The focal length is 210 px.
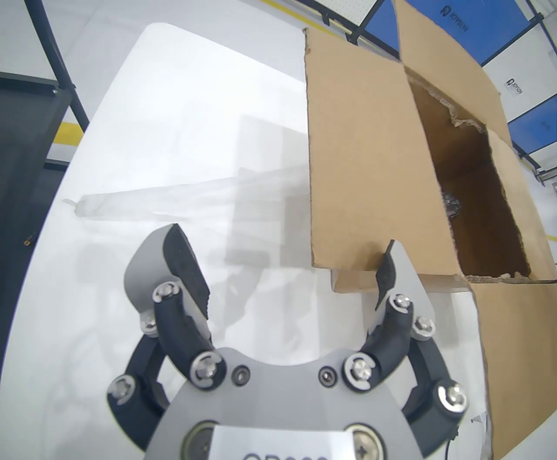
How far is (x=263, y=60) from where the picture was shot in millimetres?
1298

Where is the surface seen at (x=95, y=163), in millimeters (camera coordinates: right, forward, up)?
(-199, 209, 71)

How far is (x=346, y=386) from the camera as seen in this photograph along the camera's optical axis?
0.186 feet

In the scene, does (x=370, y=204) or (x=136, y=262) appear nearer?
(x=136, y=262)

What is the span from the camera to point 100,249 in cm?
19.0

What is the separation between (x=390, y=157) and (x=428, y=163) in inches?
1.59

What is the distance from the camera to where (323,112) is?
153mm

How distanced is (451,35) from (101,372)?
3.06 metres

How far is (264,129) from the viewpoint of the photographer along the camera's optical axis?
322mm

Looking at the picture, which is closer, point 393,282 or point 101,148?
point 393,282

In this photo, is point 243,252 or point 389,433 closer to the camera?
point 389,433

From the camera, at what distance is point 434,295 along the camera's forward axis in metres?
0.37

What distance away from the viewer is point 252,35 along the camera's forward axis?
4.378 ft

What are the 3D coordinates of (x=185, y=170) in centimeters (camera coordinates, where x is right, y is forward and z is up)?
(-11.9, 24.9, 7.3)

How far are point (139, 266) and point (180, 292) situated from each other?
2.3 centimetres

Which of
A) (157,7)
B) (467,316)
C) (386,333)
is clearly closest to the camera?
(386,333)

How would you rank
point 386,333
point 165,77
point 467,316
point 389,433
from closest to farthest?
1. point 389,433
2. point 386,333
3. point 165,77
4. point 467,316

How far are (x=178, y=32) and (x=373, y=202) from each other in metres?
0.41

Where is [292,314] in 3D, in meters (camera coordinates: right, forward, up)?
(0.012, 0.250, -0.101)

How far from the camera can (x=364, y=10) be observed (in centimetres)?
164.3

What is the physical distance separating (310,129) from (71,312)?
247 mm

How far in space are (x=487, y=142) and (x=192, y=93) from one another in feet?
1.50

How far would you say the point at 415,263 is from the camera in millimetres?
135
